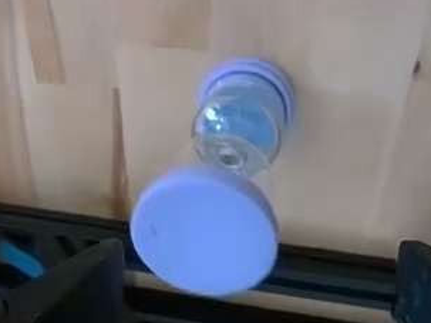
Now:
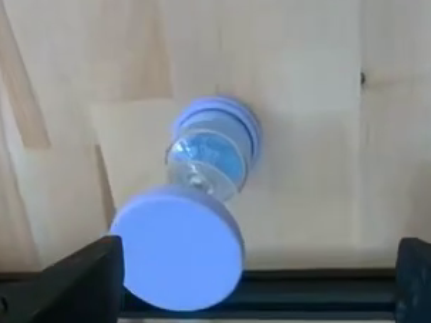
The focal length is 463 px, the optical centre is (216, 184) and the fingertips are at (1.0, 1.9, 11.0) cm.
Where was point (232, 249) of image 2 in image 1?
[268, 244]
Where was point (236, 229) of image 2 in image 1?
[276, 223]
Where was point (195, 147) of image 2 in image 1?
[229, 117]
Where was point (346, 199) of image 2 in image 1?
[369, 187]
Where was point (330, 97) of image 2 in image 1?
[379, 80]
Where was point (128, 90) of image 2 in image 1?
[160, 35]
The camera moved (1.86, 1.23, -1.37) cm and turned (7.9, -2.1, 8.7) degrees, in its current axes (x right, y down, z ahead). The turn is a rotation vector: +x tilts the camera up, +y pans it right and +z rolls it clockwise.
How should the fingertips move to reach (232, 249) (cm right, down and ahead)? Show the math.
Match in image 1: (268, 244)
Lens distortion: small
With the camera's turn undone = (268, 244) rotated by (-7.9, 2.1, -8.7) degrees = (301, 300)
Parallax in x = 301 − 232 = 69 px
Pixels from centre = 301 − 216 = 85 px
Depth = (focal length × move right − pixels from centre × move ahead) ÷ parallax = (463 × 1.86 − 85 × (-1.37)) ÷ 69 = (861.18 − (-116.45)) ÷ 69 = 977.63 ÷ 69 = 14.2 cm
Right of the camera = (x − centre x) × depth ÷ focal length = (232 − 216) × 14.2 ÷ 463 = 0.5 cm
Down from the camera = (y − centre y) × depth ÷ focal length = (249 − 184) × 14.2 ÷ 463 = 2.0 cm
Offset = (right, down, depth) − fingertips = (0.5, 2.0, 14.2) − (1.0, 1.9, 11.0) = (-0.5, 0.1, 3.2) cm
Would the fingertips close on that exact spot? no
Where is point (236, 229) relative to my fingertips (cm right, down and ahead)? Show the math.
Match in image 1: (276, 223)
Lens distortion: small
With the camera's turn undone = (276, 223) rotated by (-7.9, 2.1, -8.7) degrees = (305, 277)
Parallax in x = 305 − 236 = 69 px
Pixels from centre = 305 − 216 = 89 px
Depth = (focal length × move right − pixels from centre × move ahead) ÷ parallax = (463 × 1.86 − 89 × (-1.37)) ÷ 69 = (861.18 − (-121.93)) ÷ 69 = 983.11 ÷ 69 = 14.2 cm
Right of the camera = (x − centre x) × depth ÷ focal length = (236 − 216) × 14.2 ÷ 463 = 0.6 cm
Down from the camera = (y − centre y) × depth ÷ focal length = (229 − 184) × 14.2 ÷ 463 = 1.4 cm
Offset = (right, down, depth) − fingertips = (0.6, 1.4, 14.2) − (1.0, 1.9, 11.0) = (-0.4, -0.5, 3.2) cm
Would the fingertips close on that exact spot? no
